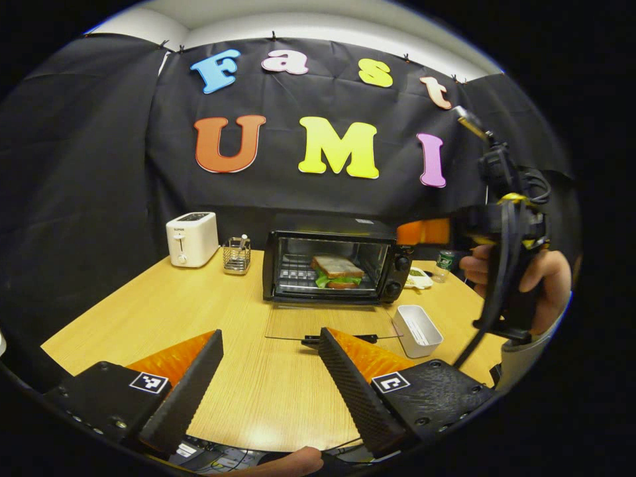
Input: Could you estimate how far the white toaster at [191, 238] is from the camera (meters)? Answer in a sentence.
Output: The white toaster at [191, 238] sits 0.51 meters from the camera.
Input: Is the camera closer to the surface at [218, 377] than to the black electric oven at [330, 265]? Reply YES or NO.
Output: YES
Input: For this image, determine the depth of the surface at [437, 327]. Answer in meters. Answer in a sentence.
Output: The range from the camera to the surface at [437, 327] is 0.39 meters.
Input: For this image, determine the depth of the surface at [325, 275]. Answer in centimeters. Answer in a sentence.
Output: The surface at [325, 275] has a depth from the camera of 48 centimeters.
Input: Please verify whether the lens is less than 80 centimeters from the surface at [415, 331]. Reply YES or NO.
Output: YES
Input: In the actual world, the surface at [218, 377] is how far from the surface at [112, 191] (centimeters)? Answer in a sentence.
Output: From the surface at [218, 377] to the surface at [112, 191] it is 78 centimeters.
